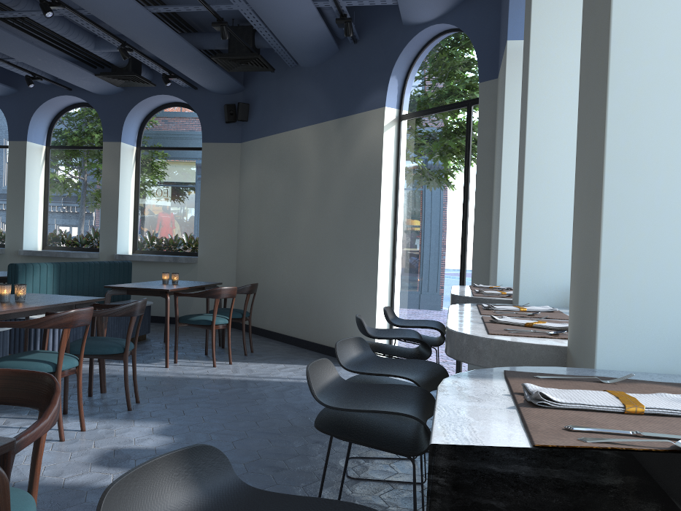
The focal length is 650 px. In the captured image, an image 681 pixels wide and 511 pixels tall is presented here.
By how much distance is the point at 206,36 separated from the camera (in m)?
7.76

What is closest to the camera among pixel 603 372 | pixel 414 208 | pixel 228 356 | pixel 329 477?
pixel 603 372

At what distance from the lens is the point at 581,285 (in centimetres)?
146

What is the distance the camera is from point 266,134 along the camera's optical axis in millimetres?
8714

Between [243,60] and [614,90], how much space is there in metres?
6.81

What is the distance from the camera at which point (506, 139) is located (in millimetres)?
4445

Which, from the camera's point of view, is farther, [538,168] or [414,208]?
[414,208]

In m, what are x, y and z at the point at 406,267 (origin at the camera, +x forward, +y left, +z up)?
(6.61, -0.67, -0.12)

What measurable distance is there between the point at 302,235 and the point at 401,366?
17.5 ft

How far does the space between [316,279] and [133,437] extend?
3847mm

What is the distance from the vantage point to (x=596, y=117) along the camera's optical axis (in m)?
1.38

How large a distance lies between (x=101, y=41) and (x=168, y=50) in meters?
1.28

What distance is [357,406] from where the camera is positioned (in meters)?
1.98

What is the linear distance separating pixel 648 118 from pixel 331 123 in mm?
6316

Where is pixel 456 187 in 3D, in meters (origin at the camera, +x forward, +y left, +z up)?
(6.05, -1.08, 0.64)

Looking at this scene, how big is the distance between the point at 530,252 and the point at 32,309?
316cm

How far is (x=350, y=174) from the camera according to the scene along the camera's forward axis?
7084mm

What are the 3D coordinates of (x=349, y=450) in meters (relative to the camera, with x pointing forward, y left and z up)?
(2.63, -0.04, -0.79)

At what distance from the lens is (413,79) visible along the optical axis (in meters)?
6.59

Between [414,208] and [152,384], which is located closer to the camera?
[152,384]

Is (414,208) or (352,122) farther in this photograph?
(352,122)

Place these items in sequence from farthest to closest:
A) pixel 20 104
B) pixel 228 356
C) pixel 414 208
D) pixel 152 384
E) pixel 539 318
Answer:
pixel 20 104 > pixel 228 356 > pixel 414 208 > pixel 152 384 > pixel 539 318

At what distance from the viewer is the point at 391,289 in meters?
6.75
